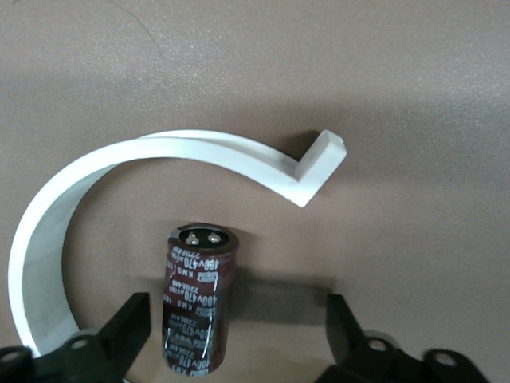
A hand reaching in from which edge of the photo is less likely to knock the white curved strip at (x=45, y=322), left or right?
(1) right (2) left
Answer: (1)
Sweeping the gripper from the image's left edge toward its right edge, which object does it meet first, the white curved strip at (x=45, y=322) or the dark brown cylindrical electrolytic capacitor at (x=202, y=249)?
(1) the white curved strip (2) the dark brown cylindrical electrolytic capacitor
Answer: (1)
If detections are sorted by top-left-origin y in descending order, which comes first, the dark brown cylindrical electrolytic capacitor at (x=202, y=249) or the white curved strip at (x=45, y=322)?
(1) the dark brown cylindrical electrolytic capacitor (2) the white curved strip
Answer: (2)
